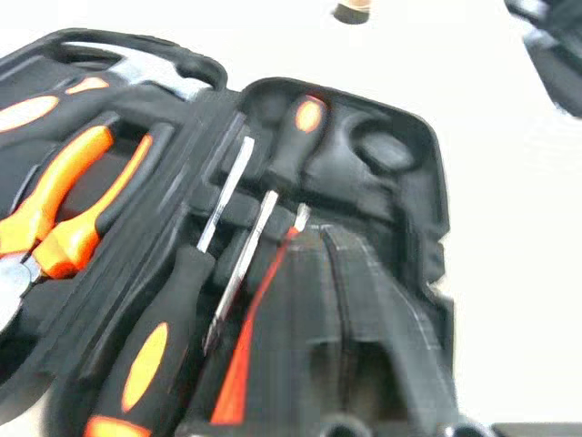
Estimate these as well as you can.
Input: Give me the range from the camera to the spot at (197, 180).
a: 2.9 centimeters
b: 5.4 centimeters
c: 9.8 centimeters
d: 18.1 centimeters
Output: d: 18.1 centimeters
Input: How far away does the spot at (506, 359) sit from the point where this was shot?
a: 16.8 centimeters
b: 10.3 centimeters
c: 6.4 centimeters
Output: a: 16.8 centimeters
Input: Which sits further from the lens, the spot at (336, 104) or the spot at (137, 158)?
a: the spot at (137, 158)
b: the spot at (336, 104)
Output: b: the spot at (336, 104)
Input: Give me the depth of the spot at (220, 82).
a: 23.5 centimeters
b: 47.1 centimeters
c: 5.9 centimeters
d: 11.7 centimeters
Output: a: 23.5 centimeters
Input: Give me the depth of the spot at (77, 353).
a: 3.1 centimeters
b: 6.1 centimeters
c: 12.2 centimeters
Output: c: 12.2 centimeters
